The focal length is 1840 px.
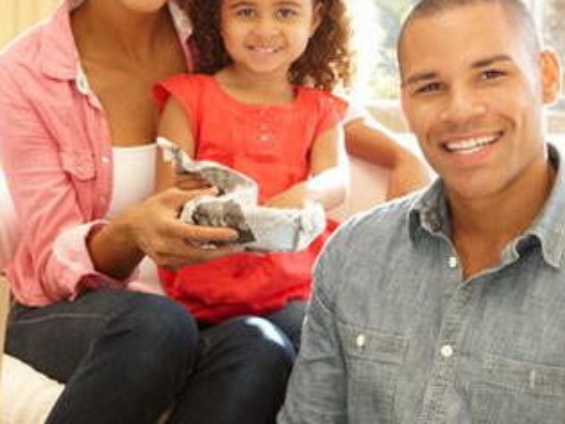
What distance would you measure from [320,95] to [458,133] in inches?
31.4

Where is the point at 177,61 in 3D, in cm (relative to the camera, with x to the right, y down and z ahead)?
(-15, -22, 265)

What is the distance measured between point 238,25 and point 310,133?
188 millimetres

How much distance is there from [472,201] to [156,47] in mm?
882

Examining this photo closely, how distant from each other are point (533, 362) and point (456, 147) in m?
0.22

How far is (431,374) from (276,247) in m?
0.43

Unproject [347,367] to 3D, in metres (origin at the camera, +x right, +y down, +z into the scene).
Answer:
(0.07, 0.16, 1.94)

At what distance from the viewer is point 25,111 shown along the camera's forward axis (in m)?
2.53

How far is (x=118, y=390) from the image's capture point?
2143mm

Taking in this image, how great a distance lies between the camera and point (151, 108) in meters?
2.60

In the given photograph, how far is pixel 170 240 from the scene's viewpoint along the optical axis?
2.23m

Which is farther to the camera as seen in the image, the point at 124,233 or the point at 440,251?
the point at 124,233

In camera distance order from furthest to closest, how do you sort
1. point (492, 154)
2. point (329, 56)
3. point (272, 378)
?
point (329, 56) → point (272, 378) → point (492, 154)

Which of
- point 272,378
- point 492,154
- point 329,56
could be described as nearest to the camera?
point 492,154

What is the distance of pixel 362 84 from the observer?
2.81 m

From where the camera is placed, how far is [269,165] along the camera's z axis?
253cm

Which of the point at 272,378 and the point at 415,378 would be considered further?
the point at 272,378

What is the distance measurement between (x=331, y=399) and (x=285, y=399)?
0.16 m

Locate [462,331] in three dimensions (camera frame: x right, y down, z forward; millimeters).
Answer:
(179, 120, 1851)

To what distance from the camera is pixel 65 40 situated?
8.45ft

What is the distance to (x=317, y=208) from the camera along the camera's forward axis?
2.31 metres

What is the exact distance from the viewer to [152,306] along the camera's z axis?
221cm
